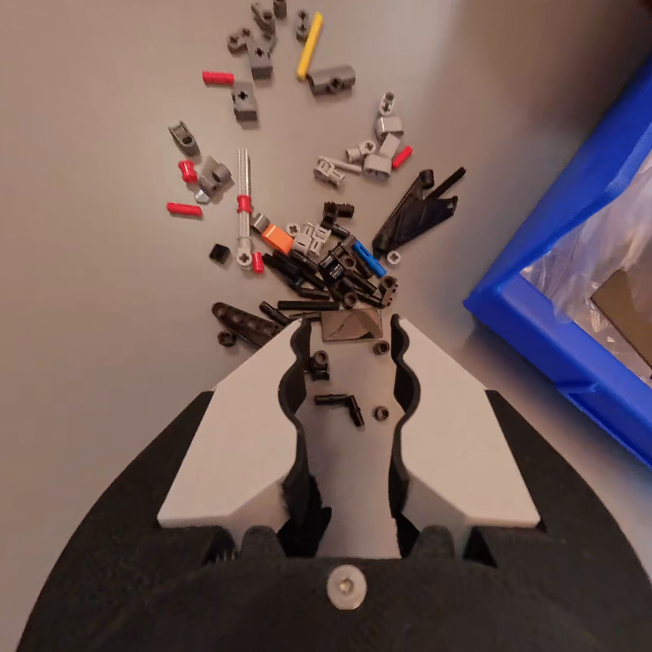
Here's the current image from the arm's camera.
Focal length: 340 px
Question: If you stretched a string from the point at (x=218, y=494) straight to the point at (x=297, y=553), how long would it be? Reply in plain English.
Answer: roughly 0.122 meters

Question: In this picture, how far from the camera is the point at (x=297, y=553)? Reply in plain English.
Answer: Roughly 0.158 meters from the viewpoint.

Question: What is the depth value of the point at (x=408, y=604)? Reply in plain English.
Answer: I'd estimate 0.044 meters.

